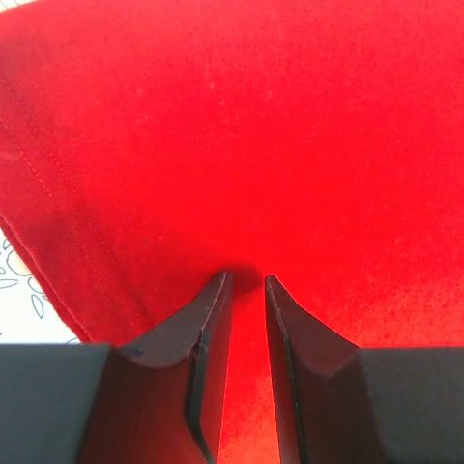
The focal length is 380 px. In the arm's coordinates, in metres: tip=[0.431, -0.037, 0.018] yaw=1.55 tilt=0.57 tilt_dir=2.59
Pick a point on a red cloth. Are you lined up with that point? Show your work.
Red cloth: pixel (364, 150)
Where the gripper would land: (244, 280)
Error right in the picture ≈ 0.052 m
Error up in the picture ≈ 0.047 m
Picture right, in the arm's axes = (cos(yaw), sin(yaw)) = (cos(1.55), sin(1.55)) = (0.021, 1.000)
Picture up, in the arm's axes = (-sin(yaw), cos(yaw)) = (-1.000, 0.021)
Move = error right * picture right + error up * picture up = 0.052 * (0.021, 1.000) + 0.047 * (-1.000, 0.021) = (-0.046, 0.053) m
Goal = tip + move = (0.431, -0.037) + (-0.046, 0.053) = (0.385, 0.016) m
Distance to move = sqrt((-0.046)^2 + 0.053^2) = 0.070 m
Lined up (within 0.02 m)? 0.070 >= 0.02, so no
